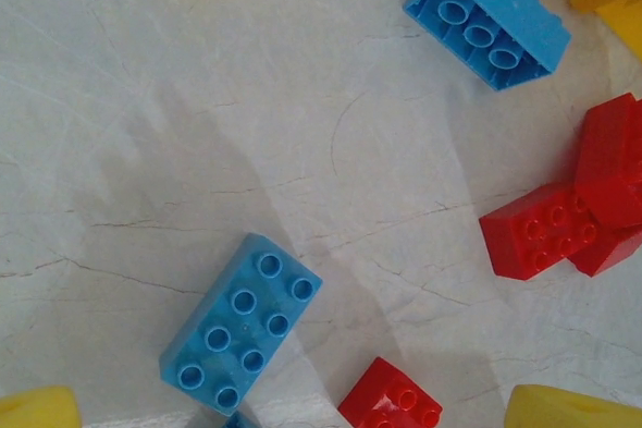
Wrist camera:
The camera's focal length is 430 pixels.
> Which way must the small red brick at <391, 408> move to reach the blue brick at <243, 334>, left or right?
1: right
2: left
2
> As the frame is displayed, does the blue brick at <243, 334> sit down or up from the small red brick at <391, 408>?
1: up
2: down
1
